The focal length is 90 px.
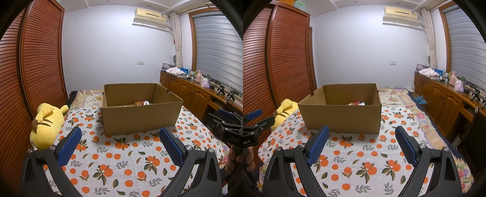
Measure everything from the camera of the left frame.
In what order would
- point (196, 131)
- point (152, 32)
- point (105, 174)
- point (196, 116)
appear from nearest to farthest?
point (105, 174), point (196, 131), point (196, 116), point (152, 32)

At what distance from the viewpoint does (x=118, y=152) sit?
255 millimetres

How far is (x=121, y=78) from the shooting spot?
2.187 m

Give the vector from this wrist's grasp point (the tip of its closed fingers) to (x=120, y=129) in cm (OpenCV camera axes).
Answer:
(0.0, 6.3, 17.9)

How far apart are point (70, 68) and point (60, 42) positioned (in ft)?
3.555

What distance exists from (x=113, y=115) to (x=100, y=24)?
7.186ft

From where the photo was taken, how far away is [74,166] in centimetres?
19.3

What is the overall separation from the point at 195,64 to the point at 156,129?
2008 millimetres

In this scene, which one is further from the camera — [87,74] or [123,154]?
[87,74]

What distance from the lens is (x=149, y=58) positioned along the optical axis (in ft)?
6.704

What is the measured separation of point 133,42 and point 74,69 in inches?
59.64

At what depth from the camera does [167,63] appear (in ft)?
6.864

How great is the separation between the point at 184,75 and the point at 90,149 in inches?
80.84

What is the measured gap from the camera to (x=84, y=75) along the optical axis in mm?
2010

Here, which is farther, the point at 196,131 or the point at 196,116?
the point at 196,116

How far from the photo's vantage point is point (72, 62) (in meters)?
1.822

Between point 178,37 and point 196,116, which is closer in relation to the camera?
point 196,116

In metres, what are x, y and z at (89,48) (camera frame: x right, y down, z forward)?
(-0.682, -1.147, 1.760)

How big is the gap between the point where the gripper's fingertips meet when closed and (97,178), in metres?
0.180

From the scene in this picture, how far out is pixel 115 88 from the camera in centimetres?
48.2

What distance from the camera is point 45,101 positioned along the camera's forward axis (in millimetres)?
683

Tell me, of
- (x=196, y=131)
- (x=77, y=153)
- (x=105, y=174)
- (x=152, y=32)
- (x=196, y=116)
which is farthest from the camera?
(x=152, y=32)

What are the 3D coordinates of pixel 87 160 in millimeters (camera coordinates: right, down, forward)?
(-98, 176, 219)

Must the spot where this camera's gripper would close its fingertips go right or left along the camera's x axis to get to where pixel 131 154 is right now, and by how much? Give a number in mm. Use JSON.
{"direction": "right", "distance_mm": 31}

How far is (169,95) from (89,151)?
0.396 m

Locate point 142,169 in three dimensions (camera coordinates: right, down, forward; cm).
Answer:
(6.0, 18.7, 19.8)

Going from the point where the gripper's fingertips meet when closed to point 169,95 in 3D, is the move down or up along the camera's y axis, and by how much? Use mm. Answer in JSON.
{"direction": "up", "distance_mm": 60}
